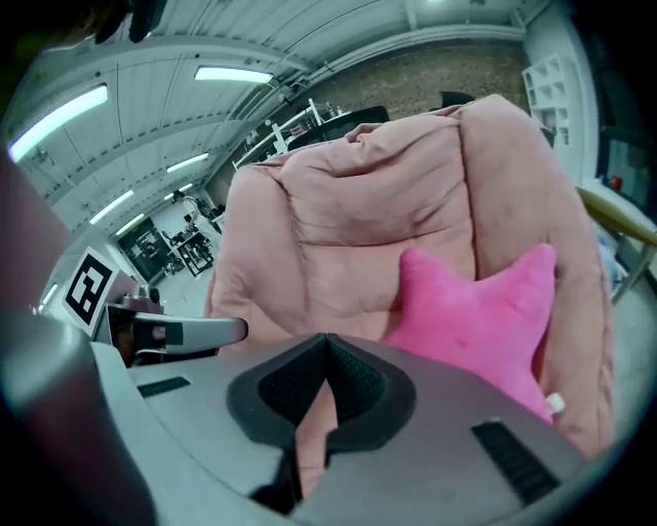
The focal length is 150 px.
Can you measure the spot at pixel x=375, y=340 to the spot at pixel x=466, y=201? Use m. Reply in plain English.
~0.322 metres
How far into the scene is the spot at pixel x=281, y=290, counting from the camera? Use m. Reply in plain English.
0.292 metres.
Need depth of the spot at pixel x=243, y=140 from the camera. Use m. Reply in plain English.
3.486 metres or so.
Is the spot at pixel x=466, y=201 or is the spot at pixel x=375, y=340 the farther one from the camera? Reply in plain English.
The farther one is the spot at pixel x=375, y=340.
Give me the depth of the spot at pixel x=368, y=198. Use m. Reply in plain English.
Roughly 0.251 metres from the viewpoint.
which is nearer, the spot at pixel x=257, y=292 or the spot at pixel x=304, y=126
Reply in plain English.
It looks like the spot at pixel x=257, y=292 is nearer.
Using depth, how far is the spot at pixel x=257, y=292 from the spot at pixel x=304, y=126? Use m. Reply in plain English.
Estimated: 3.269 metres.
